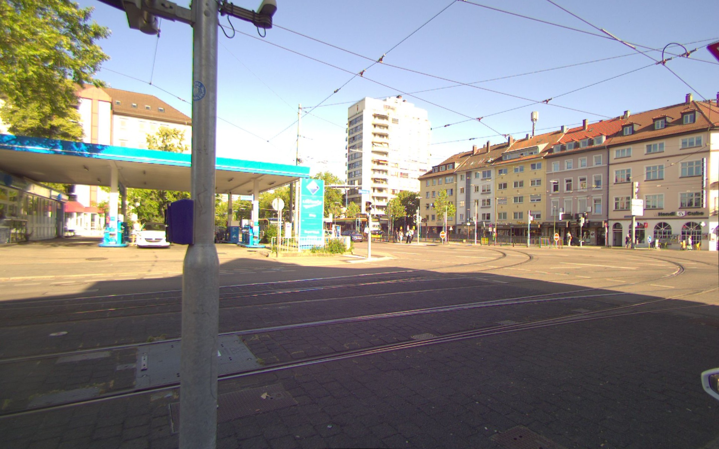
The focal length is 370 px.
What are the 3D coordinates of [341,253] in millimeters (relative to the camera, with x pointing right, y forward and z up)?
(-1118, 19614, -1339)

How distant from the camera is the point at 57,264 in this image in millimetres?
12849

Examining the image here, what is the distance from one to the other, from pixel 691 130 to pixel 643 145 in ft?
17.3

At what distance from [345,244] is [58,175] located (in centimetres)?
2299

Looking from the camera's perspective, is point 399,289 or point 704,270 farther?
point 704,270

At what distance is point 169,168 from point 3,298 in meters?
18.2

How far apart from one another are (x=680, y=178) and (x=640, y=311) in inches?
2164

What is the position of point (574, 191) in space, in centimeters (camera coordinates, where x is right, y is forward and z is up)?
(3388, 5895, 543)

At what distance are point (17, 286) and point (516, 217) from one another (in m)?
70.0

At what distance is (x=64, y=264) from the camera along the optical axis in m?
12.8

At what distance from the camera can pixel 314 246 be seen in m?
19.0

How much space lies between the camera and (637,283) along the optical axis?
9.75 metres

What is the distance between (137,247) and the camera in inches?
755

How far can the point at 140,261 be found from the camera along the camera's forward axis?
14.3 m

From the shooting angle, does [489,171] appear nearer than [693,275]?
No

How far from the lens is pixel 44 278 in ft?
32.9

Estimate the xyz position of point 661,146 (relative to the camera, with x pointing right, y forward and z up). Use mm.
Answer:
(39793, 48965, 10270)

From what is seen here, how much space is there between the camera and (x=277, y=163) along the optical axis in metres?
23.2

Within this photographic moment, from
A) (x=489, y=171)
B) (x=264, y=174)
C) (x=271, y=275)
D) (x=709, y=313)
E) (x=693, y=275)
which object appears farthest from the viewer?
(x=489, y=171)

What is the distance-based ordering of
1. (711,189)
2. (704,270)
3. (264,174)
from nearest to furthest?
(704,270) → (264,174) → (711,189)

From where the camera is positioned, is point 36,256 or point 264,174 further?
point 264,174

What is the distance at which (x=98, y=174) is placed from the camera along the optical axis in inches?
1040

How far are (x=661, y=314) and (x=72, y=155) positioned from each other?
79.9ft
